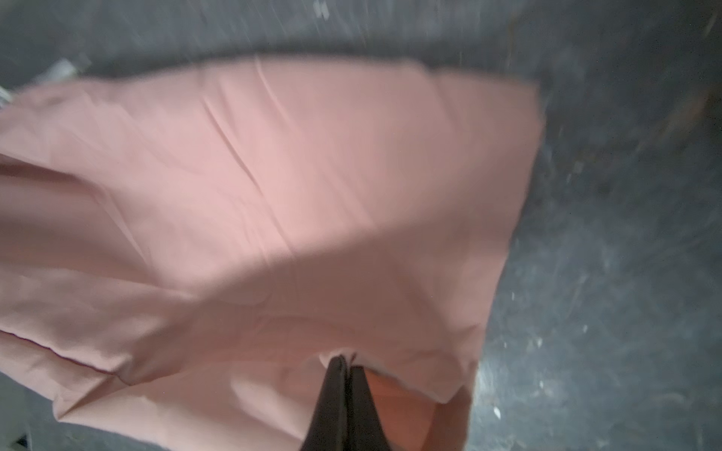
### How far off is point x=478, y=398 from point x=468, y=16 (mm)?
229

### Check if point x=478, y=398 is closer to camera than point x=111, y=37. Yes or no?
yes

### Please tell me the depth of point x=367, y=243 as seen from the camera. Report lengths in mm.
182

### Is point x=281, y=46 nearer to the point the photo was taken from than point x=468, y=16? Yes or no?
no

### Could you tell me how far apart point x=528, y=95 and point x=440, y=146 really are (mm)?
54

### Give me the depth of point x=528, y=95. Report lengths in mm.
148

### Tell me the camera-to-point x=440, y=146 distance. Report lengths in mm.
163

